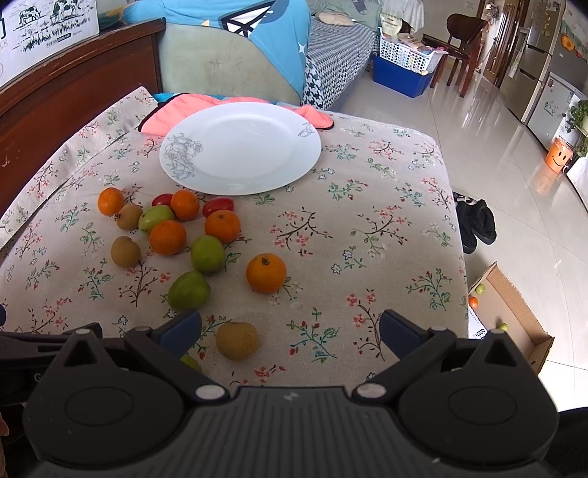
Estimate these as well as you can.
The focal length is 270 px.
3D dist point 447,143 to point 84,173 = 142.0 cm
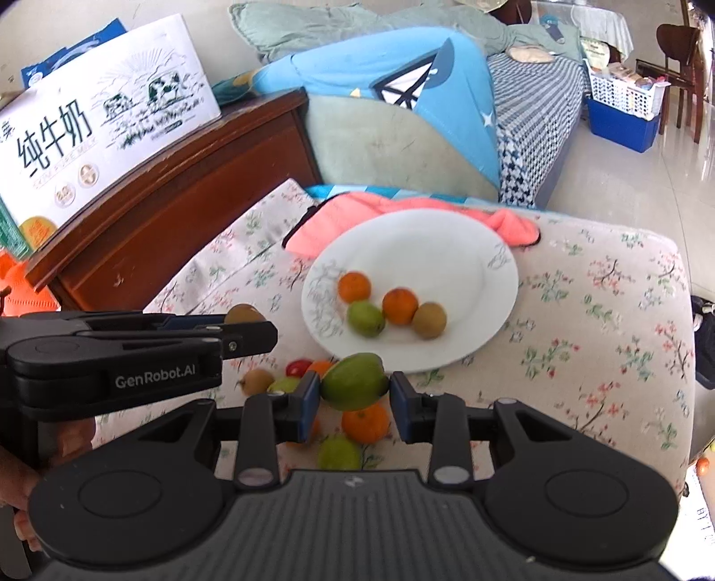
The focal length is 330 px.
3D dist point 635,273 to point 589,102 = 154.1 cm
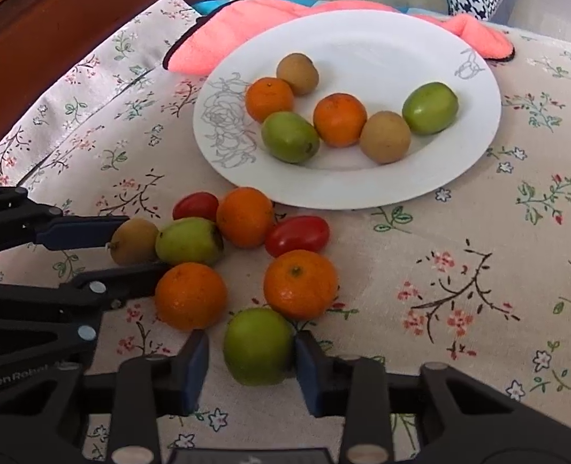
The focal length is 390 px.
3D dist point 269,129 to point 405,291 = 11.5 cm
